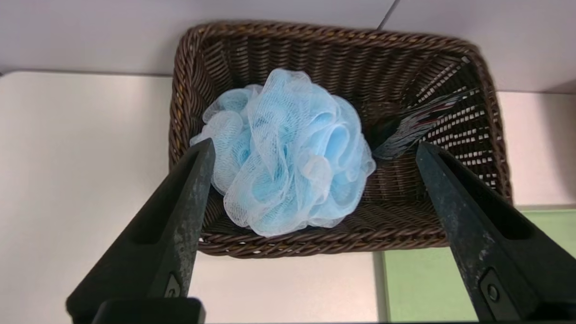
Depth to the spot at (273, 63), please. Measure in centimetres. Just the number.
30.8
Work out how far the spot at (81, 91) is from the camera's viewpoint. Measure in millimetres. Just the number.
357
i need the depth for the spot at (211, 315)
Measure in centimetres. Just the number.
31.3
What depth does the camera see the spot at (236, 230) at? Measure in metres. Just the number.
0.251
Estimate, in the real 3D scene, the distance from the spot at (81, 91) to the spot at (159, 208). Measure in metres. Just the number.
0.352
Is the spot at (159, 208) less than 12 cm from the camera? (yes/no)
yes
